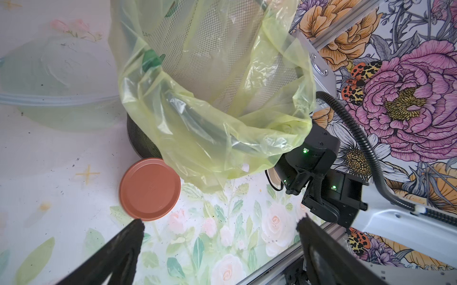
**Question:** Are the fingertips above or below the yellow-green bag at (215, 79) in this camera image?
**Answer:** In the camera image, the fingertips are below the yellow-green bag at (215, 79).

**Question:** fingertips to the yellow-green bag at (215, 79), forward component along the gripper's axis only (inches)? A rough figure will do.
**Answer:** The yellow-green bag is 11 in ahead.

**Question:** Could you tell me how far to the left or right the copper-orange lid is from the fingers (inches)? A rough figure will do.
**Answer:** I'd say 4 in left.

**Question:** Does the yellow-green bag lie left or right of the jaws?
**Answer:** From what I can see, left.

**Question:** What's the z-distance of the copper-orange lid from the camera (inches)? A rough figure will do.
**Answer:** Close to 9 in.

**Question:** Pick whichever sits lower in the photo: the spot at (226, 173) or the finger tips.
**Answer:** The finger tips are lower in the photo.

